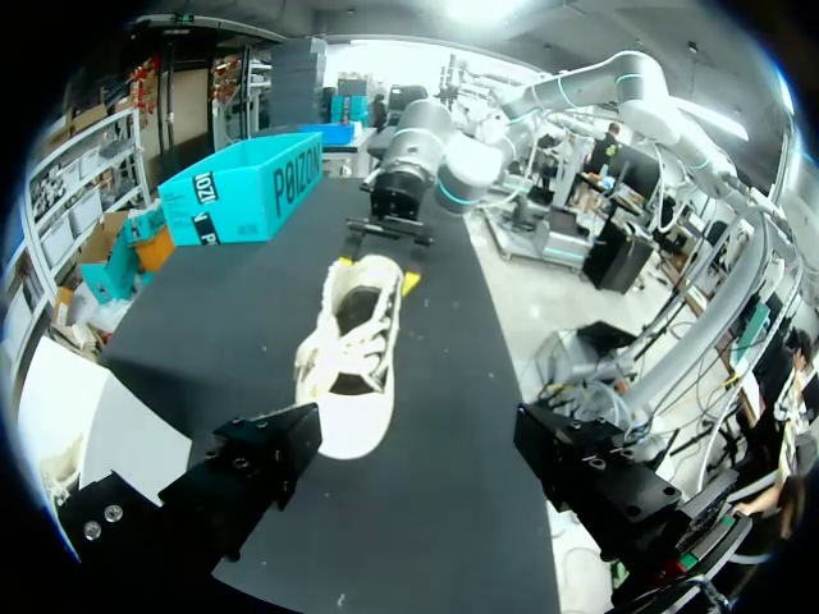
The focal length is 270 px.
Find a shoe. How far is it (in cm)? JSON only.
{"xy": [346, 376], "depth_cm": 22.9}
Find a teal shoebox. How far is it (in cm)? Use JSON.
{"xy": [239, 192], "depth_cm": 37.2}
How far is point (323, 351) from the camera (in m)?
0.224
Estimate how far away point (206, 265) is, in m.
0.383
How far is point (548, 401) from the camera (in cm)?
97.4
